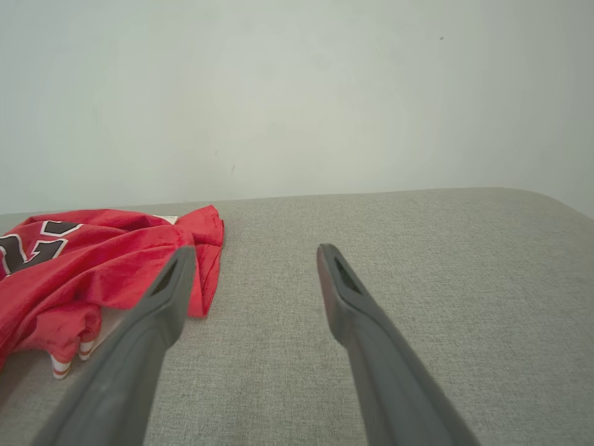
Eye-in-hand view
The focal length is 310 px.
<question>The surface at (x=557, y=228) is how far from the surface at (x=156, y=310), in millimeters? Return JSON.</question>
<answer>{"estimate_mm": 431}</answer>
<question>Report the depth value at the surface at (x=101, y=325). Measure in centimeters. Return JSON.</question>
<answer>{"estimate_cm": 21.7}</answer>
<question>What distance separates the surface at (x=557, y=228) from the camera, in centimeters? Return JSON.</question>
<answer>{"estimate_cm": 35.7}</answer>
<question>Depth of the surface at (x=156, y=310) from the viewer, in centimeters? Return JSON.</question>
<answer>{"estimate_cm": 7.6}</answer>
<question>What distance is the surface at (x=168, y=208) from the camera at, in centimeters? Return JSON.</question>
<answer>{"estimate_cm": 45.1}</answer>
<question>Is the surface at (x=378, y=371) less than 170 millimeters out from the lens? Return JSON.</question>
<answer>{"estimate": true}</answer>
